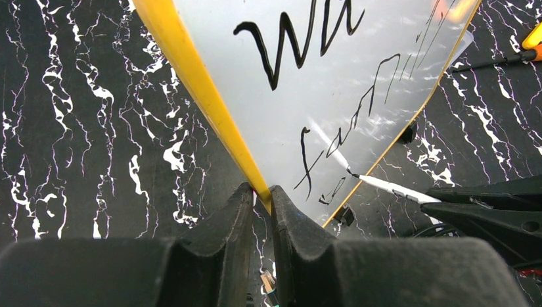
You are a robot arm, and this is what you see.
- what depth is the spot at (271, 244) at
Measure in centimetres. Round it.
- 35 cm
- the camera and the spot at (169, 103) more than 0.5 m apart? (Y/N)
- N
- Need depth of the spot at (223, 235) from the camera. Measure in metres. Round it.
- 0.08 m
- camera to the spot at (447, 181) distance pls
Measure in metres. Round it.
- 0.39 m
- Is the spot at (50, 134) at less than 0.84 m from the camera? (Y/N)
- Y
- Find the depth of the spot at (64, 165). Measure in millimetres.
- 358 mm
